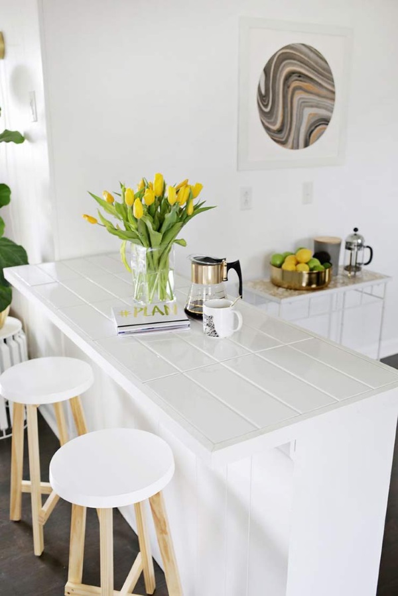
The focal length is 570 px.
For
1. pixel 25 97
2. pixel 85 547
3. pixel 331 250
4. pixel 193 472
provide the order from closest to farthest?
pixel 193 472
pixel 85 547
pixel 25 97
pixel 331 250

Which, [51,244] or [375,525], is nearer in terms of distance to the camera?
[375,525]

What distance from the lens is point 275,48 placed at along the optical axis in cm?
277

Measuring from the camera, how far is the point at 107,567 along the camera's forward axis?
146 cm

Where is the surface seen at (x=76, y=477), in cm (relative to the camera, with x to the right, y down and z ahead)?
(-29, 43, 137)

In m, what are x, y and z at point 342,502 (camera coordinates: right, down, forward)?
(0.33, 0.47, 1.32)

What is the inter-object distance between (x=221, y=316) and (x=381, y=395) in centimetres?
48

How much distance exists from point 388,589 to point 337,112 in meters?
2.32

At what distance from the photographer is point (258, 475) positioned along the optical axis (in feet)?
4.29

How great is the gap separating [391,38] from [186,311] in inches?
92.7

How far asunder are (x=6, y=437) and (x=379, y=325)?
7.59ft

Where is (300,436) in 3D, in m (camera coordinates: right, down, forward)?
(0.20, 0.28, 1.14)

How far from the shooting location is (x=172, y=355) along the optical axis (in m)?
1.46

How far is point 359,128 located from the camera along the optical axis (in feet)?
10.6

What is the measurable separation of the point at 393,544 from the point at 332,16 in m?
2.47

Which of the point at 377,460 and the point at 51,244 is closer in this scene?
the point at 377,460

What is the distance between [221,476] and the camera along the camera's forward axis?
1.48 meters

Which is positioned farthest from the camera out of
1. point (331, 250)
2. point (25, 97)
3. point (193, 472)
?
point (331, 250)

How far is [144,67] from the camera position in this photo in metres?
2.43

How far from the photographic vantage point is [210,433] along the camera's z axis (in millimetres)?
1082

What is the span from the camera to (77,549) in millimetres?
1621

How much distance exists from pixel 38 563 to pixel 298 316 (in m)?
1.86

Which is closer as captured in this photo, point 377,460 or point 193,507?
point 377,460
